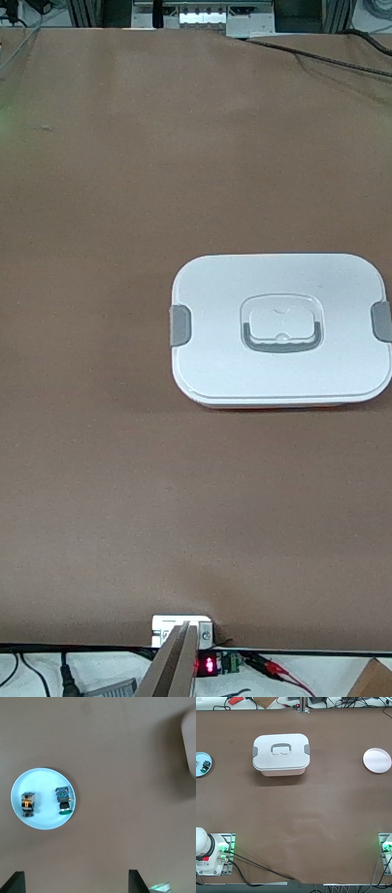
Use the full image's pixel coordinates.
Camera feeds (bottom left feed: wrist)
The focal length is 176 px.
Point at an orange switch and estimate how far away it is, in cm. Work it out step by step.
Position in the image: (27, 804)
Opposite edges: (28, 792), (28, 816)
Apparent size = 816 − 792 = 24 px
Physical size ≈ 7.0 cm
Depth = focal length × physical size ÷ apparent size = 176 × 7.0 ÷ 24 = 51.3 cm
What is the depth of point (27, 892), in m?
0.627
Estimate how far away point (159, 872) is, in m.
0.635
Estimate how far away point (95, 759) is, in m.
0.498
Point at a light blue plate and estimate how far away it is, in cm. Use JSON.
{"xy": [42, 778], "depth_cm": 50.3}
